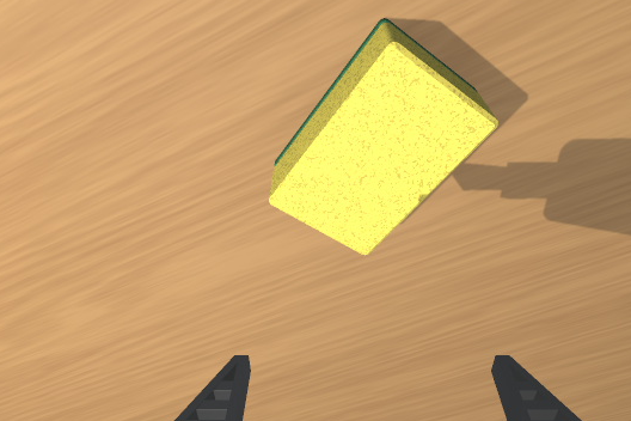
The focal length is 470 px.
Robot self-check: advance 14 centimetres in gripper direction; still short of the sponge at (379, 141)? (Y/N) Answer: N
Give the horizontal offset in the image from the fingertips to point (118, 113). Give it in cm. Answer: left: 11.4 centimetres
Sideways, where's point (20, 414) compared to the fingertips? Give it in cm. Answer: left: 26.1 centimetres
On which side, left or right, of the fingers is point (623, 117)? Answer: right
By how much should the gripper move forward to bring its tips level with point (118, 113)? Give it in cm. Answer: 13.2 centimetres
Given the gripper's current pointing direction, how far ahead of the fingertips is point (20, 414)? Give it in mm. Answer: 142 millimetres
